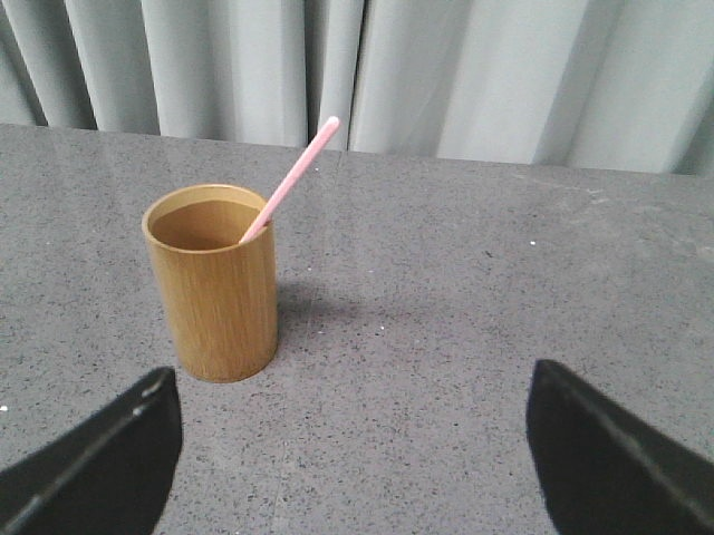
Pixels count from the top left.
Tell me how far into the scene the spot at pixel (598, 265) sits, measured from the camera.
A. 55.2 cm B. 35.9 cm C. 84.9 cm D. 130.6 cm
A
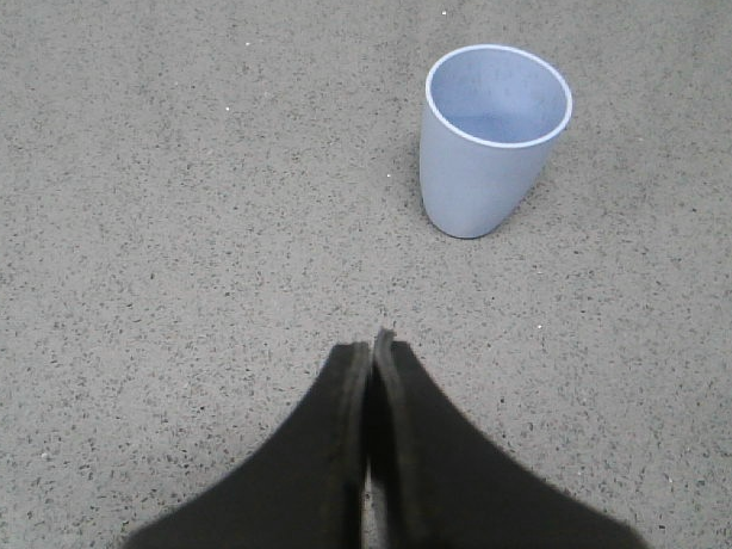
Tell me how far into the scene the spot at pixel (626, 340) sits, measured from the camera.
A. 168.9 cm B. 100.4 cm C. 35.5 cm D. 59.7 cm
C
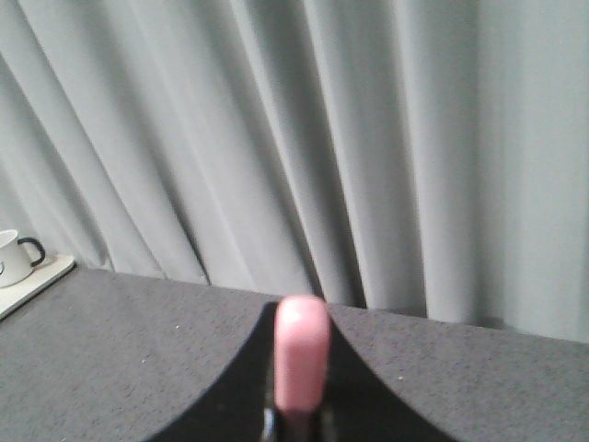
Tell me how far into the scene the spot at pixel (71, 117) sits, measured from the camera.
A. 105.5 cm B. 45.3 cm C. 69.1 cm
C
